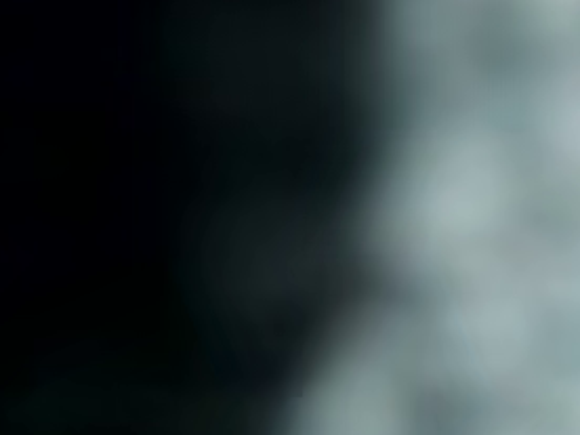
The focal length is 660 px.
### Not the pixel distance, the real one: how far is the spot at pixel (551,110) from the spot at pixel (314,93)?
Just about 1.8 centimeters.

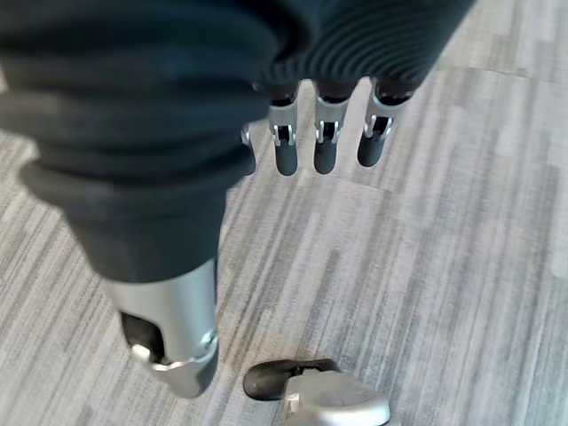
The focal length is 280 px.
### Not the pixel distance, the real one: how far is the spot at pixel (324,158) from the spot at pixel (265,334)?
Just about 46.9 centimeters.

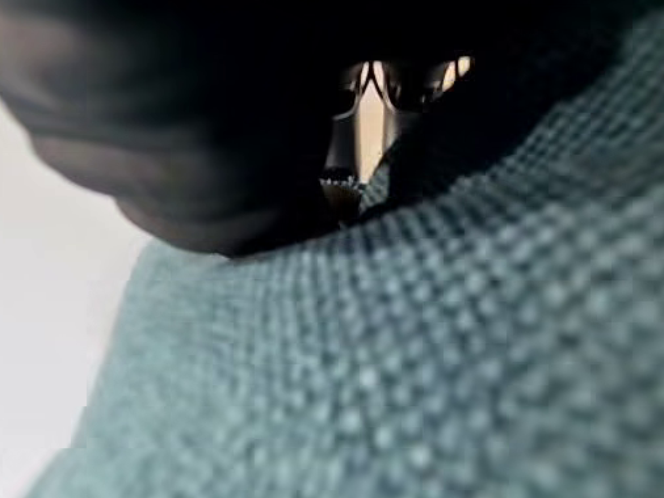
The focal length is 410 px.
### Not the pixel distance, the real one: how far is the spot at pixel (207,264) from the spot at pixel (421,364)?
Just about 5.0 centimeters.

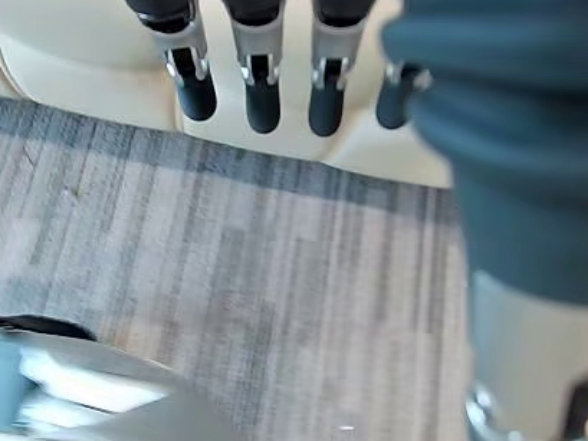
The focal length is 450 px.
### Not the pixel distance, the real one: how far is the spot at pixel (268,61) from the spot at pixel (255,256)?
Just about 50.2 centimeters.

